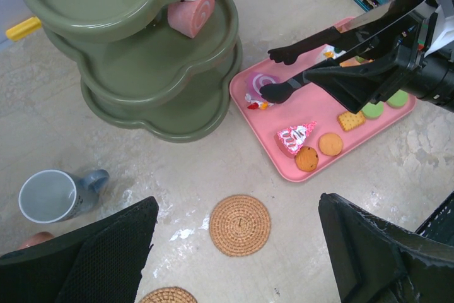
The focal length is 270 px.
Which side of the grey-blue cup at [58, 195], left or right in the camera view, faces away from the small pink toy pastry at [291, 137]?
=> Left.
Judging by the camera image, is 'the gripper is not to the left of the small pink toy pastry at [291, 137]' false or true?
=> False.
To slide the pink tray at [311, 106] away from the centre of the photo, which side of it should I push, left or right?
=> Left.
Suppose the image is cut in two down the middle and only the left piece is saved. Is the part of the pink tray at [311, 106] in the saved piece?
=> No.
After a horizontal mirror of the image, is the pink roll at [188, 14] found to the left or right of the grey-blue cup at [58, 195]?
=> Left.
